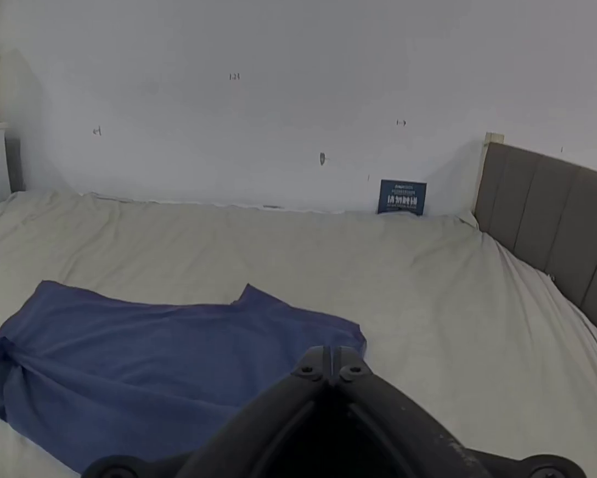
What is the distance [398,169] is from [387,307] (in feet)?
2.26

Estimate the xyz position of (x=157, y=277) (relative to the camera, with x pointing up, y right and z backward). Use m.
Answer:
(-0.084, -0.297, -0.616)

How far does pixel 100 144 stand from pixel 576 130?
207.0 centimetres

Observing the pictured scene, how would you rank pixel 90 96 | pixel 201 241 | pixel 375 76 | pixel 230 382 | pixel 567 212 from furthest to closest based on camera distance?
1. pixel 90 96
2. pixel 375 76
3. pixel 201 241
4. pixel 567 212
5. pixel 230 382

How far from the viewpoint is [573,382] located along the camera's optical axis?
0.31 metres

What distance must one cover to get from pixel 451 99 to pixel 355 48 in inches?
15.66

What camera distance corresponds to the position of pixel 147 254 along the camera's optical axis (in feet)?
2.32

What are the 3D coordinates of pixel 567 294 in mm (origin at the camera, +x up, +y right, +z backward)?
(-131, 552, -480)

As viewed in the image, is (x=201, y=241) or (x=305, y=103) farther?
(x=305, y=103)

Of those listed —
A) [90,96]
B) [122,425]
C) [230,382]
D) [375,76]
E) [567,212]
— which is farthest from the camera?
[90,96]

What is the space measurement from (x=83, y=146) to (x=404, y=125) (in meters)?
1.36

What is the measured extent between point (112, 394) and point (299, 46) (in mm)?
1089

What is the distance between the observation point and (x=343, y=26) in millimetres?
904

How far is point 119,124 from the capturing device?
3.628 ft

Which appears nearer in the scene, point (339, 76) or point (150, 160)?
point (339, 76)

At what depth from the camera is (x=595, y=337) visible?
35.7cm

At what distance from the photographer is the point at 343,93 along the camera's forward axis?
1.00 metres

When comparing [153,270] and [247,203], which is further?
[247,203]

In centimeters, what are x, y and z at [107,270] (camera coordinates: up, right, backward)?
(-7.6, -42.6, -61.7)

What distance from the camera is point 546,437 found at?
25.8cm

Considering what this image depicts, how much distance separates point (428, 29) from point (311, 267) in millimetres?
924

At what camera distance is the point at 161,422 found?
0.32 metres

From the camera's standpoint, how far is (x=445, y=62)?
0.91 metres
